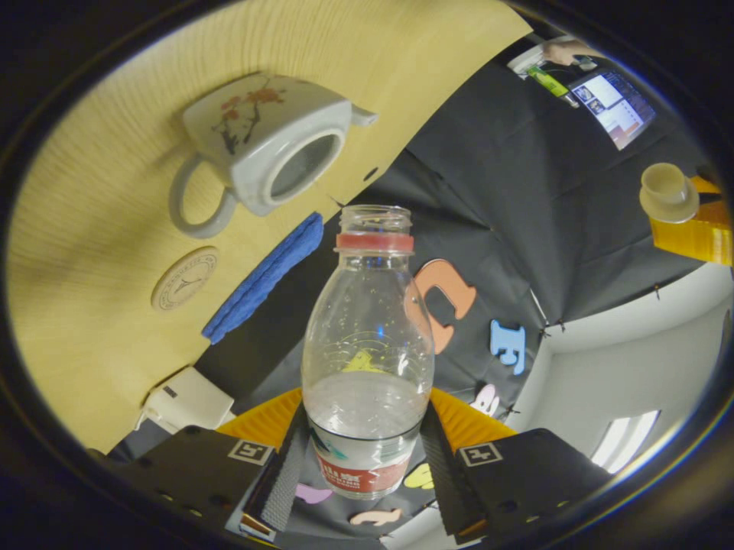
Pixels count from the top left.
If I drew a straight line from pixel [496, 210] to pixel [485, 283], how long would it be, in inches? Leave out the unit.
13.9
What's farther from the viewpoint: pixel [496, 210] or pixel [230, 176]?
pixel [496, 210]
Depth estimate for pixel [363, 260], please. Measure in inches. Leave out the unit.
4.1
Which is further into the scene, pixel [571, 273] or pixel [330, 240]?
pixel [571, 273]
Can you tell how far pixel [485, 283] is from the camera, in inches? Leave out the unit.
37.7
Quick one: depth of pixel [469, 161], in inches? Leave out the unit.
31.5
